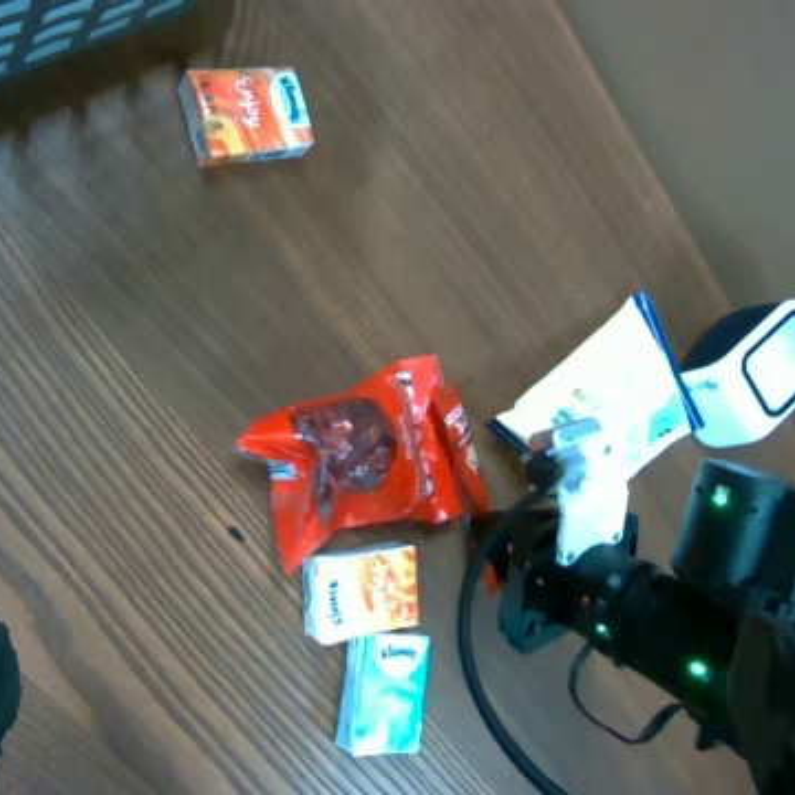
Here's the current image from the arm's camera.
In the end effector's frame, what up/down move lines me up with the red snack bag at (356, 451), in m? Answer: It's 0.146 meters down in the gripper's frame.
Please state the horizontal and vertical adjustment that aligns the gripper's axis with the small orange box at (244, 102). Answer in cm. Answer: You'd move 8.0 centimeters left and 4.3 centimeters up.
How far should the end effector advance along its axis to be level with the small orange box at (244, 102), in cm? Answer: 40.0 centimeters forward.
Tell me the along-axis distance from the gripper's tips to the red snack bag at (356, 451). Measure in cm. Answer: 30.3 centimeters along the approach axis.
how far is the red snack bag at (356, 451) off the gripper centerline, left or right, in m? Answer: Should be 0.010 meters left.
